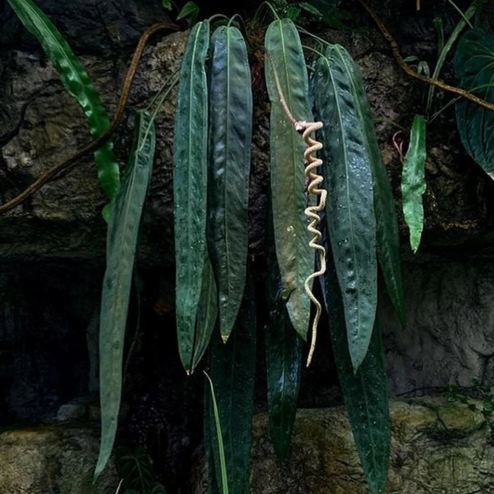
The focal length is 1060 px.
**Question:** what depth is the long strap-shaped leaf @ (121, 278) at
I need it in m. Just the number.
**Answer:** 1.42

**Question:** What is the maximum extent of the long strap-shaped leaf @ (121, 278)? I need it in m. Just the number.
**Answer:** 0.50

